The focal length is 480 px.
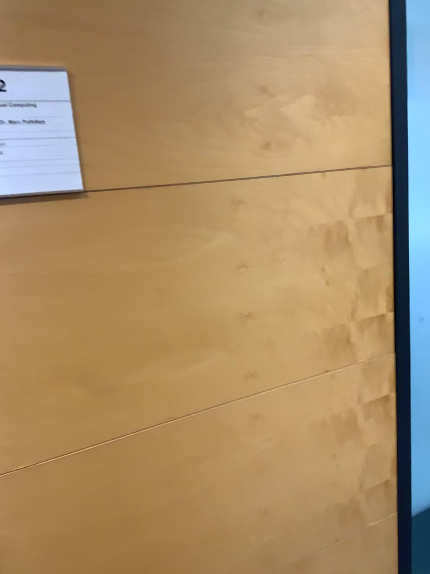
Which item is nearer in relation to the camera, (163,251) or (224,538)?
(163,251)

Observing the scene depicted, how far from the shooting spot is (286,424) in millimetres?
1181

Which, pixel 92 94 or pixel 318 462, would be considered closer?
pixel 92 94

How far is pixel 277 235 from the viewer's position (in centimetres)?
110

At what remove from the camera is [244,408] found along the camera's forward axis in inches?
44.0

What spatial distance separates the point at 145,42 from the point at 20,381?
2.22ft

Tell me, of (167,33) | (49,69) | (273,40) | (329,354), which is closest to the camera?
(49,69)

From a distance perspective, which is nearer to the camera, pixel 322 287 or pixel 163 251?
pixel 163 251

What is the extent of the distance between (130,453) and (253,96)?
2.62 ft

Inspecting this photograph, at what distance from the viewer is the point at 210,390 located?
42.1 inches

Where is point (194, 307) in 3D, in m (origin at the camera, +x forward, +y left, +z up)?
(1.02, 0.04, -0.06)

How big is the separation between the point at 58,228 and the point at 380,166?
0.81 metres

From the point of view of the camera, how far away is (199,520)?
1102mm

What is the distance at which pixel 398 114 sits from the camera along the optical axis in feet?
3.94

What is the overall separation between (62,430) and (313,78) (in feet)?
3.04

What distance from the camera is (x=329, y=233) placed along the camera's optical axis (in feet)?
3.82

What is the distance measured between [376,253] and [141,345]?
67 cm

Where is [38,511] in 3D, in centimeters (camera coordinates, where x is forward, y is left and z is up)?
(93, 34, -45)

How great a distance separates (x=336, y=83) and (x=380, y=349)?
2.29ft

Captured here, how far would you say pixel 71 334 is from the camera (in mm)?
912

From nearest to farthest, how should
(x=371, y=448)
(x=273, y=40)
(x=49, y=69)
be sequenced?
(x=49, y=69) < (x=273, y=40) < (x=371, y=448)

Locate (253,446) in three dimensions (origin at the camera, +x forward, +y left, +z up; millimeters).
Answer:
(1145, -94, -398)

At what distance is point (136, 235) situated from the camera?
94cm
